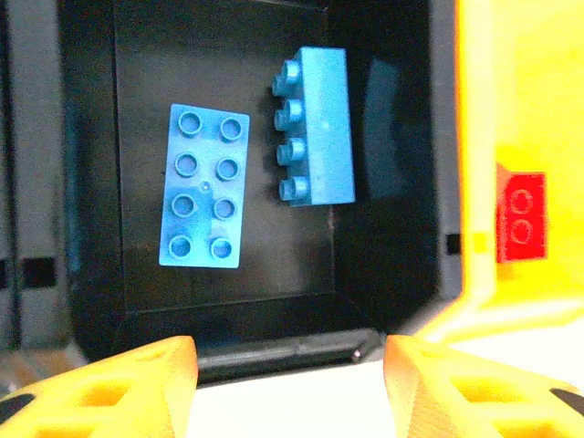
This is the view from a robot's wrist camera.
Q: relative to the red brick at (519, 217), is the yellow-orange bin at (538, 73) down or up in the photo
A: up
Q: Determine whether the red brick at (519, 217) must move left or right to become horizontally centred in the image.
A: left
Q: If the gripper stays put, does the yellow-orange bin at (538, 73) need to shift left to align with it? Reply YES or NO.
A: YES
